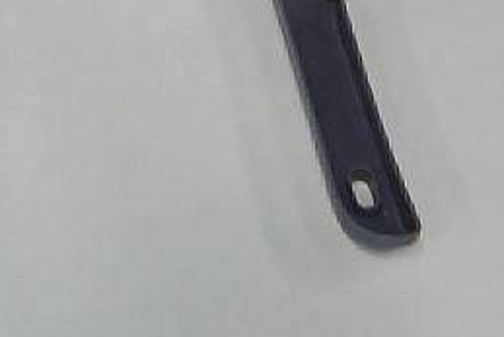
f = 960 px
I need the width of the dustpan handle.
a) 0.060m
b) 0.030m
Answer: b) 0.030m
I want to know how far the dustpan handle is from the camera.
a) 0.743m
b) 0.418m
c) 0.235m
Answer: b) 0.418m
